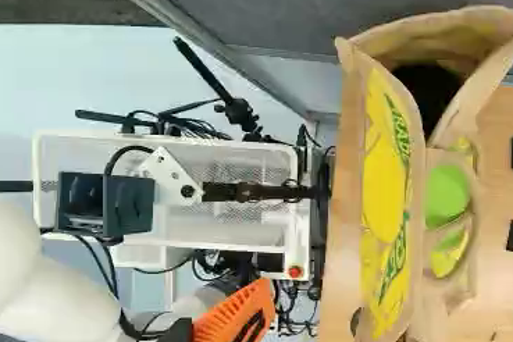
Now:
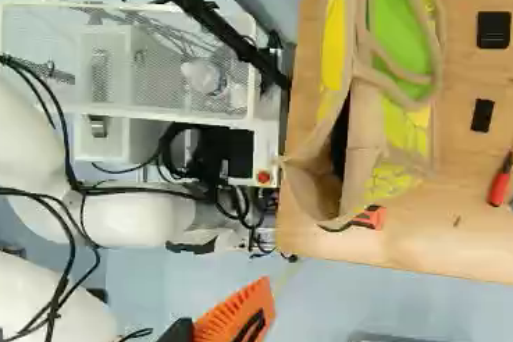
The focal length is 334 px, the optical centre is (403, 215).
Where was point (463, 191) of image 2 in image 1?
[499, 308]
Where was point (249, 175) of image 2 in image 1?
[280, 270]
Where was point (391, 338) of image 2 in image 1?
out of view
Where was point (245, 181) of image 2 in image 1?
[276, 275]
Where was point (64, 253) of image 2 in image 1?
hidden
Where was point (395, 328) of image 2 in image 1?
out of view
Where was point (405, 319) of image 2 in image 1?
out of view
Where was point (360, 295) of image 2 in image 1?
out of view
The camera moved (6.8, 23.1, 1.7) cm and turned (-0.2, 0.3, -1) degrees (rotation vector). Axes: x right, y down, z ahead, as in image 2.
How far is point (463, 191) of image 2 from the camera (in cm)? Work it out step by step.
In image 1: (499, 308)
Lens distortion: small
Corrected for the turn = (499, 308) rotated by (0.2, -0.3, 1) degrees = (495, 308)
Shift in y = 308 - 191 = 117 px
Pixels from centre = 308 - 215 = 93 px
Depth = (focal length * move down - pixels from centre * move ahead) / shift = (334 * 23.1 - 93 * 1.7) / 117 = (7715.4 - 158.1) / 117 = 7557.3 / 117 = 64.6 cm
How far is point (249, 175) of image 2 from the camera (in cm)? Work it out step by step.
In image 1: (280, 270)
Lens distortion: small
Corrected for the turn = (280, 270) rotated by (0.2, -0.3, 1) degrees = (277, 267)
Shift in y = 267 - 175 = 92 px
Pixels from centre = 267 - 215 = 52 px
Depth = (focal length * move down - pixels from centre * move ahead) / shift = (334 * 23.1 - 52 * 1.7) / 92 = (7715.4 - 88.4) / 92 = 7627 / 92 = 82.9 cm
